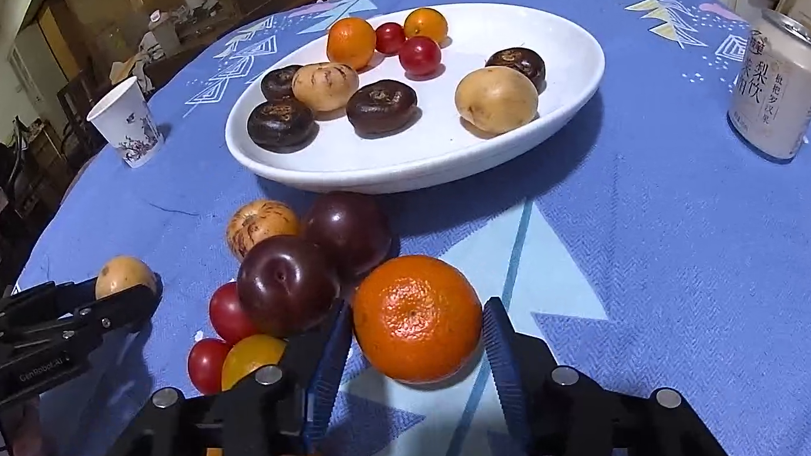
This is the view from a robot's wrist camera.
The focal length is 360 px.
Q1. Under the convention that brightness falls off with distance from the lens in a depth image, which object shows up more brightly, the paper cup or the big orange at column 417, row 312?
A1. The big orange.

Q2. Looking at a transparency of this image from the side where it reads correctly, is the plate at column 548, row 34 to the left or right?
A2. Right.

Q3. Which side of the frame should the arm head for if it wants to touch the plate at column 548, row 34: right or left?
A3. Right.

Q4. Turn the picture a full 360 degrees. Is the paper cup now to the left or right of the big orange at column 417, row 312?
A4. Left.

Q5. When the paper cup and the big orange at column 417, row 312 are slid together sideways, which edge of the paper cup makes contact, right or left?
A5. Right.

Q6. Suppose the paper cup were placed in the big orange at column 417, row 312's spot. Would it appear smaller in the camera image than it does now?
A6. No.

